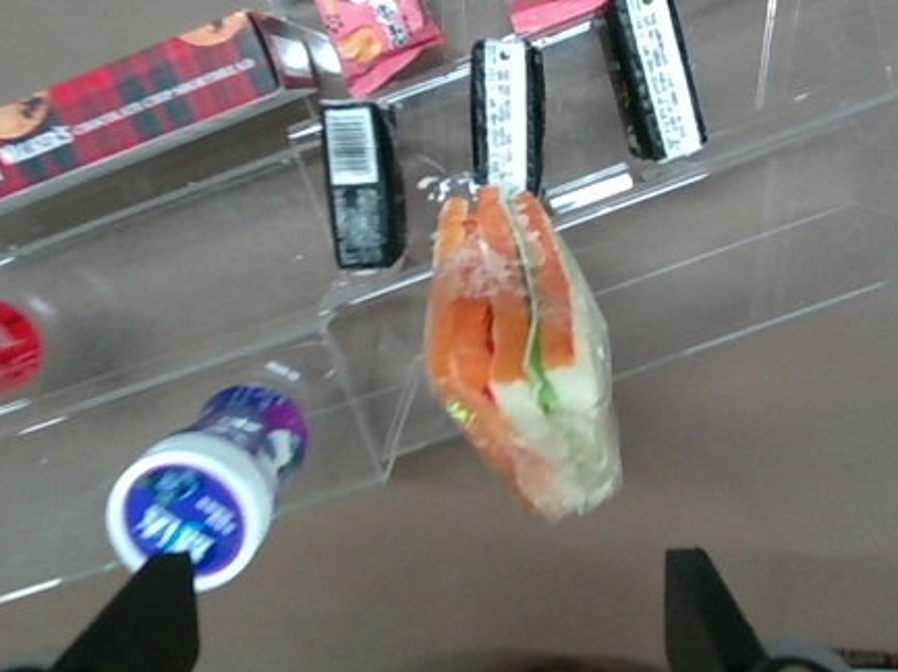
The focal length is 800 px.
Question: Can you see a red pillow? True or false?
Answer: false

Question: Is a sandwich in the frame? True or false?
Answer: true

